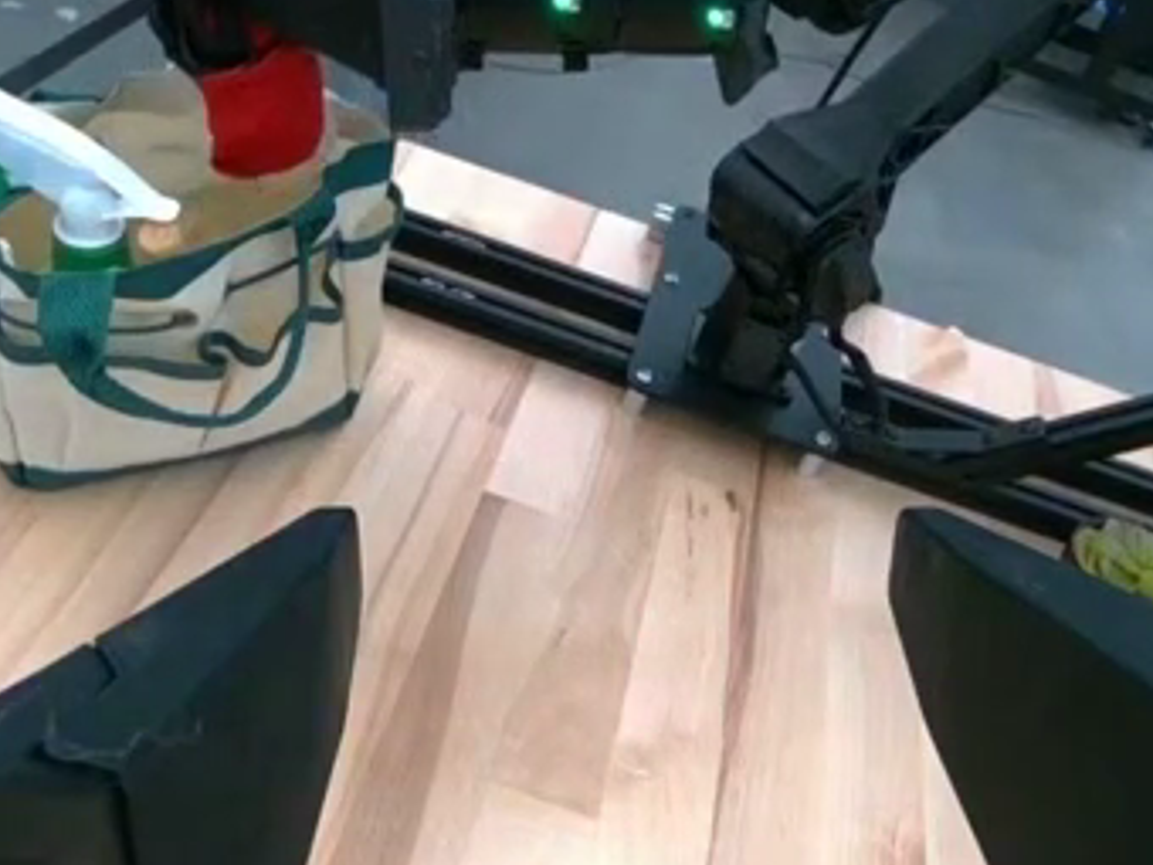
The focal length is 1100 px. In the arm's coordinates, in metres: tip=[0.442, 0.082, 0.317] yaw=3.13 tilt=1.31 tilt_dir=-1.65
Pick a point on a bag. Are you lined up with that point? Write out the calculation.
Bag: pixel (178, 296)
Spot straight below the gripper: below the picture
Gap right in the picture ≈ -0.114 m
Gap up in the picture ≈ 0.290 m
Picture right, in the arm's axes = (cos(yaw), sin(yaw)) = (cos(3.13), sin(3.13)) = (-1.000, 0.012)
Picture up, in the arm's axes = (-sin(yaw), cos(yaw)) = (-0.012, -1.000)
Move = gap right * picture right + gap up * picture up = -0.114 * (-1.000, 0.012) + 0.290 * (-0.012, -1.000) = (0.111, -0.291) m
New position = tip + move = (0.442, 0.082) + (0.111, -0.291) = (0.553, -0.209) m
Distance to move = sqrt(0.111^2 + (-0.291)^2) = 0.311 m
Lined up (within 0.02 m)? 0.311 >= 0.02, so no
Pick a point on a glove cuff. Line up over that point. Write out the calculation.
Glove cuff: pixel (262, 110)
Spot straight below the gripper: below the picture
Gap right in the picture ≈ -0.100 m
Gap up in the picture ≈ 0.353 m
Picture right, in the arm's axes = (cos(yaw), sin(yaw)) = (cos(3.13), sin(3.13)) = (-1.000, 0.012)
Picture up, in the arm's axes = (-sin(yaw), cos(yaw)) = (-0.012, -1.000)
Move = gap right * picture right + gap up * picture up = -0.100 * (-1.000, 0.012) + 0.353 * (-0.012, -1.000) = (0.096, -0.354) m
New position = tip + move = (0.442, 0.082) + (0.096, -0.354) = (0.538, -0.272) m
Distance to move = sqrt(0.096^2 + (-0.354)^2) = 0.367 m
Lined up before moving (within 0.02 m)? 0.367 >= 0.02, so no
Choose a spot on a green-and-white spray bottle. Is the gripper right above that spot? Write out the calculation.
Green-and-white spray bottle: pixel (55, 184)
Spot straight below the gripper: below the picture
Gap right in the picture ≈ -0.168 m
Gap up in the picture ≈ 0.309 m
Picture right, in the arm's axes = (cos(yaw), sin(yaw)) = (cos(3.13), sin(3.13)) = (-1.000, 0.012)
Picture up, in the arm's axes = (-sin(yaw), cos(yaw)) = (-0.012, -1.000)
Move = gap right * picture right + gap up * picture up = -0.168 * (-1.000, 0.012) + 0.309 * (-0.012, -1.000) = (0.164, -0.311) m
New position = tip + move = (0.442, 0.082) + (0.164, -0.311) = (0.606, -0.229) m
Distance to move = sqrt(0.164^2 + (-0.311)^2) = 0.352 m
Lined up (within 0.02 m)? 0.352 >= 0.02, so no
